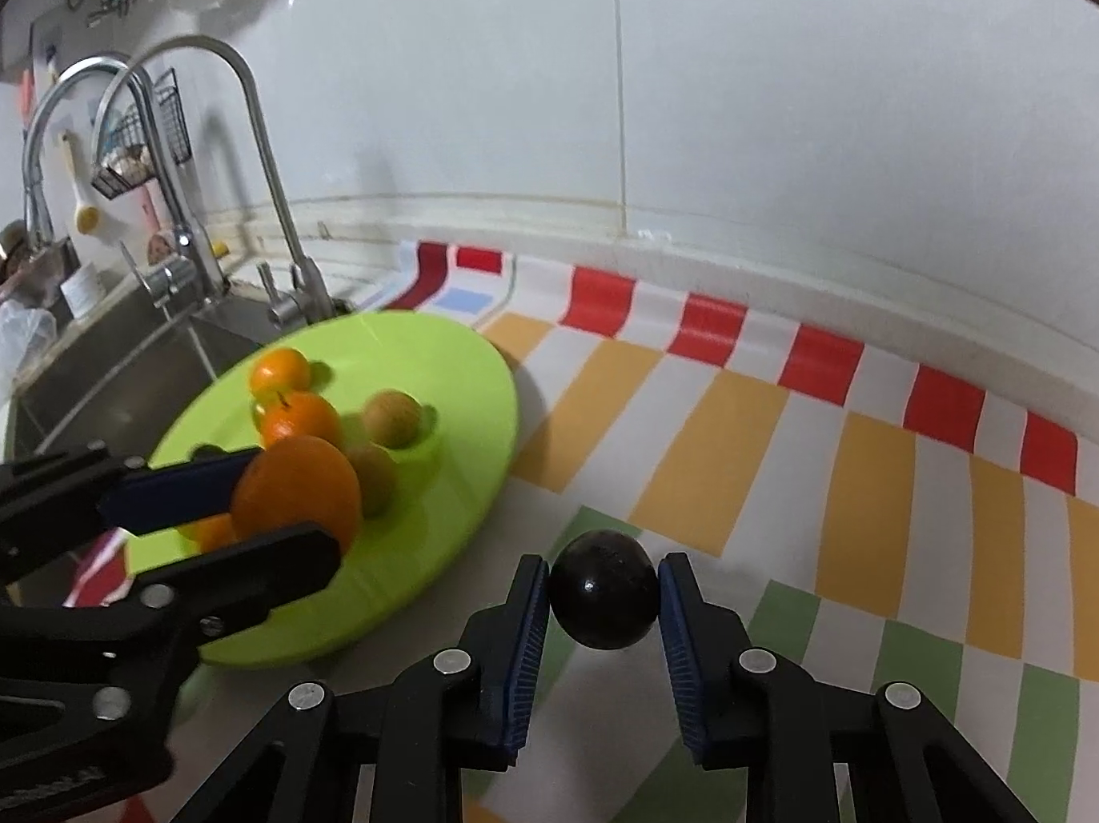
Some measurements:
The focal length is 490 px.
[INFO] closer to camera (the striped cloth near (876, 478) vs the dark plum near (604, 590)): The dark plum.
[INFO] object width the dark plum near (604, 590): 2.6 cm.
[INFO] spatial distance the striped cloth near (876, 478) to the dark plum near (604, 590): 15.2 cm.
